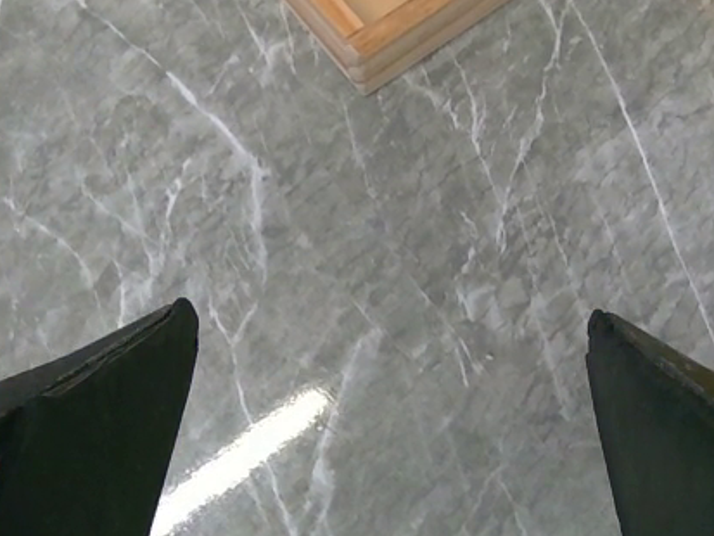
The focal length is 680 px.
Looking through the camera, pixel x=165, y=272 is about 43.5 cm away.
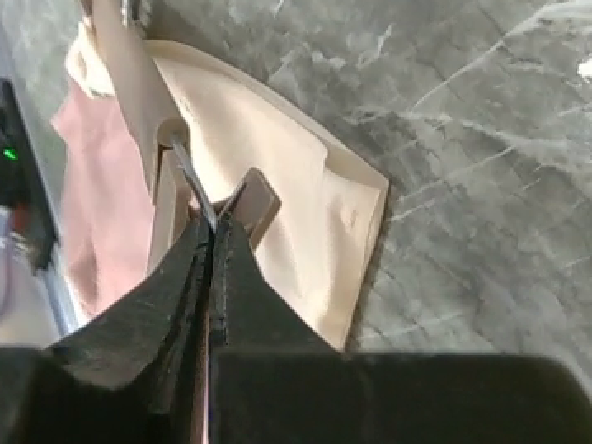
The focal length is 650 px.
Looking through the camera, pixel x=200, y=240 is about 12.9 cm away.
